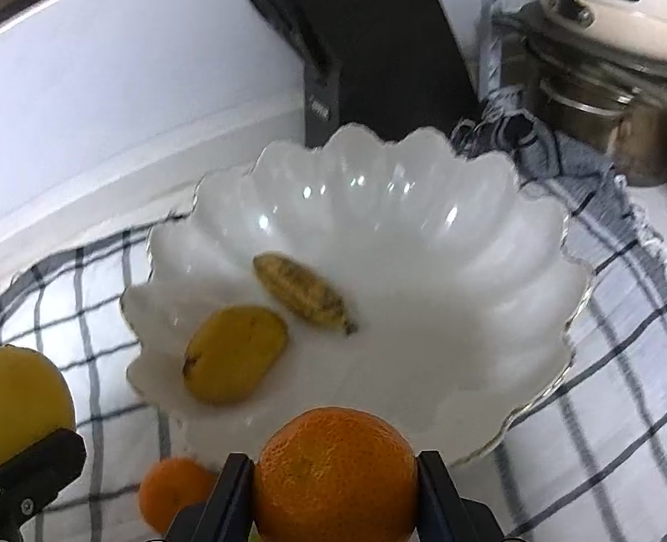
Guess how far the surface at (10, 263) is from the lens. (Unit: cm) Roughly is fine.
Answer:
Somewhere near 44 cm.
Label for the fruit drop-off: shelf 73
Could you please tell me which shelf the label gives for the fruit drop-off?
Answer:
Shelf 73
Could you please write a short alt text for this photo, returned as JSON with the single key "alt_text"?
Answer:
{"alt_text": "A gripper holds an orange citrus fruit near a scalloped white bowl with fruit in it, on a checked cloth."}
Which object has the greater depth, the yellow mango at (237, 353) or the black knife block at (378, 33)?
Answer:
The black knife block is farther.
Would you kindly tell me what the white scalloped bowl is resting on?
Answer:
A checked cloth
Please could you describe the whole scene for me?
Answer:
A black gripper holds an orange citrus fruit at the near edge of a white bowl with a scalloped rim, which has a small banana and a yellow fruit inside. More fruit sits beside the bowl on a white cloth with dark checks. A black object and a metal pot with a pale top stand behind it.
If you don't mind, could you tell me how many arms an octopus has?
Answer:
Eight
